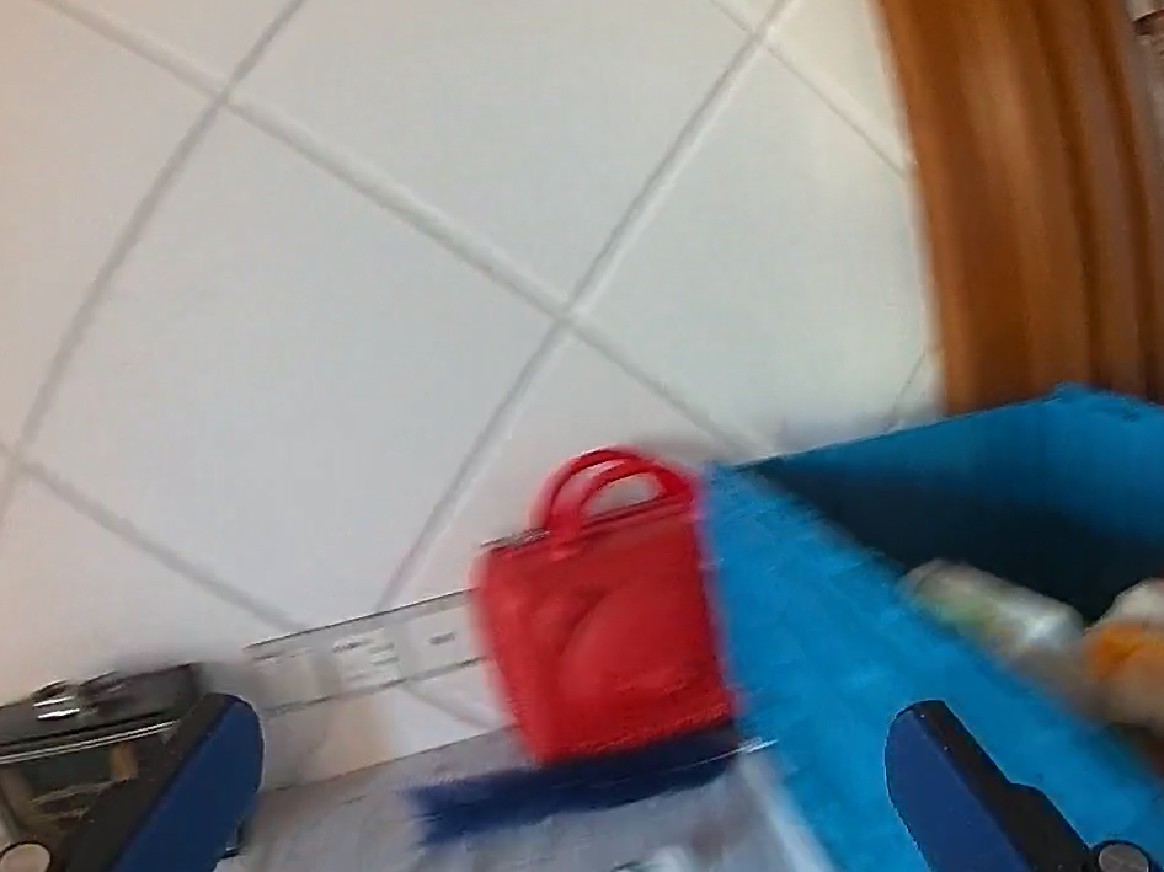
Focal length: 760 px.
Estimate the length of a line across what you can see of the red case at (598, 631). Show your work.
Real span: about 27.4 cm
Edge pixels: (568, 464), (620, 748)
Apparent span = sqrt((620 - 568)^2 + (748 - 464)^2) = 289 px
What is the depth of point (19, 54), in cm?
52.0
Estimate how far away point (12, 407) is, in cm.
59.7
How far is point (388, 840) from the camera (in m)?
0.641
